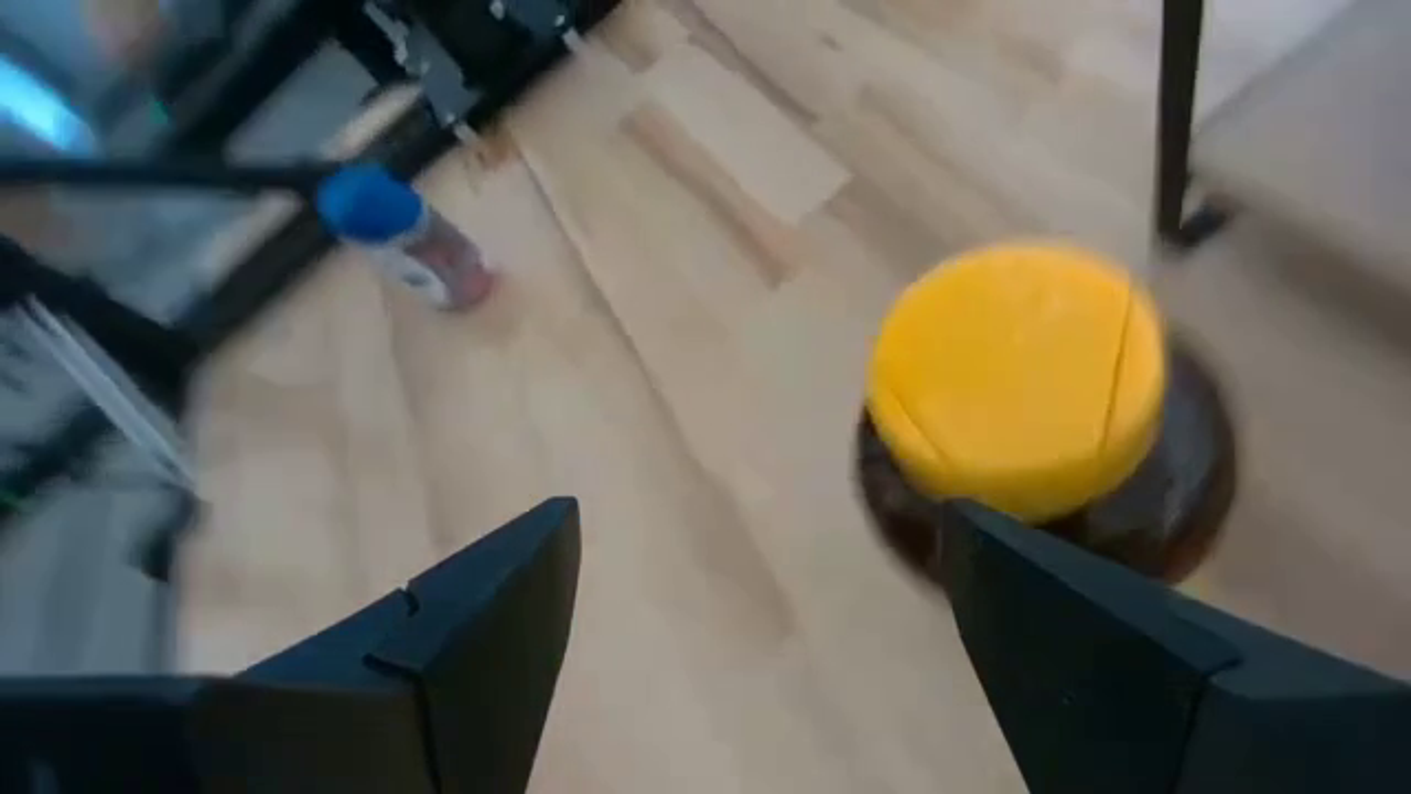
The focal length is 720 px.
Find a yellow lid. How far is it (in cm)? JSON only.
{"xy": [1017, 378], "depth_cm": 11.6}
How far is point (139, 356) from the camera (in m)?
0.558
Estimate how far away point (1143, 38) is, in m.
0.301
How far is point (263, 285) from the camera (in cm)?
57.2
